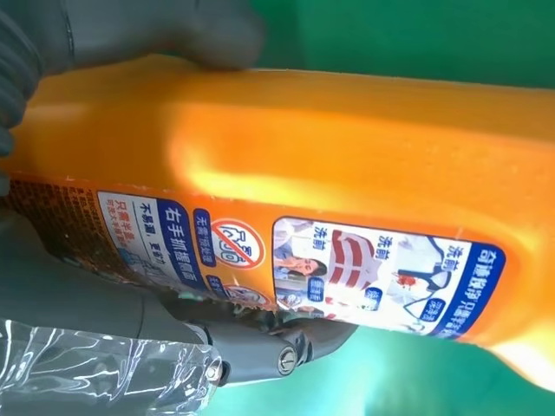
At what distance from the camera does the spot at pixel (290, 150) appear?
Depth: 86 millimetres.
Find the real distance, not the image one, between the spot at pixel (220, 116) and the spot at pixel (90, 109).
34 millimetres
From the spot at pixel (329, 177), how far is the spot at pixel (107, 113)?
Roughly 56 millimetres in a straight line.
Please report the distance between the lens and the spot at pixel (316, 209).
Looks like 87 millimetres.
